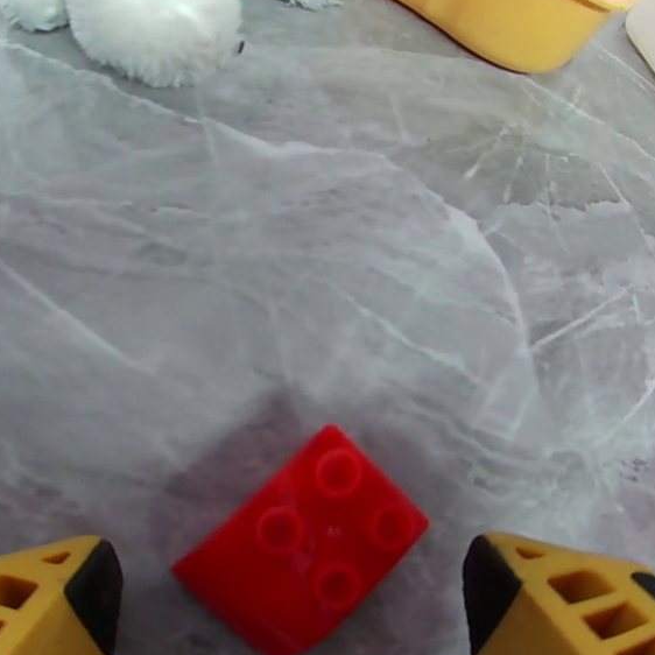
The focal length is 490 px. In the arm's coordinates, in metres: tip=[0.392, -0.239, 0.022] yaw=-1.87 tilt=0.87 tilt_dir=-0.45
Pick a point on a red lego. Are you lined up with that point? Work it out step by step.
Red lego: at (314, 541)
Where the gripper would land if it went straight down: (306, 562)
Offset right in the image ~ 0.001 m
Offset up in the image ~ 0.004 m
Image right, in the arm's axes = (cos(yaw), sin(yaw)) = (cos(-1.87), sin(-1.87)) = (-0.295, -0.956)
Image up, in the arm's axes = (-sin(yaw), cos(yaw)) = (0.956, -0.295)
Move = offset right * image right + offset up * image up = 0.001 * (-0.295, -0.956) + 0.004 * (0.956, -0.295) = (0.004, -0.002) m
Target = tip + move = (0.392, -0.239) + (0.004, -0.002) = (0.396, -0.241) m
Distance to move = sqrt(0.004**2 + (-0.002)**2) = 0.004 m
Lined up (within 0.02 m)? 0.004 < 0.02, so yes
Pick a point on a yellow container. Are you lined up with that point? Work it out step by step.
Yellow container: at (523, 12)
Where the gripper would land if it went straight down: (306, 562)
Offset right in the image ~ 0.086 m
Offset up in the image ~ 0.180 m
Image right, in the arm's axes = (cos(yaw), sin(yaw)) = (cos(-1.87), sin(-1.87)) = (-0.295, -0.956)
Image up, in the arm's axes = (-sin(yaw), cos(yaw)) = (0.956, -0.295)
Move = offset right * image right + offset up * image up = 0.086 * (-0.295, -0.956) + 0.180 * (0.956, -0.295) = (0.147, -0.135) m
Target = tip + move = (0.392, -0.239) + (0.147, -0.135) = (0.539, -0.374) m
Distance to move = sqrt(0.147**2 + (-0.135)**2) = 0.200 m
Lined up (within 0.02 m)? 0.200 >= 0.02, so no
